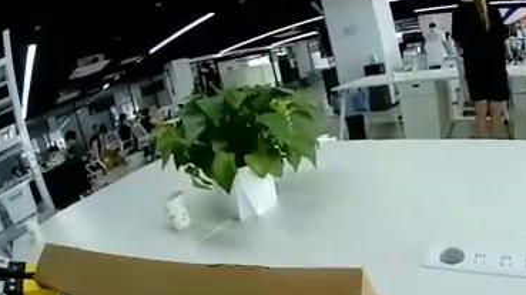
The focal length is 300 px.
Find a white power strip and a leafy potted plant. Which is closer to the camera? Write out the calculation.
White power strip: pixel (466, 260), depth ≈ 37.8 cm
Leafy potted plant: pixel (234, 138), depth ≈ 58.8 cm
Compare the depths: 37.8 < 58.8
Closer: white power strip
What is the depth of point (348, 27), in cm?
507.5
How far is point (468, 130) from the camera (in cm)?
268.5
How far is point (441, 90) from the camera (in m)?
2.798
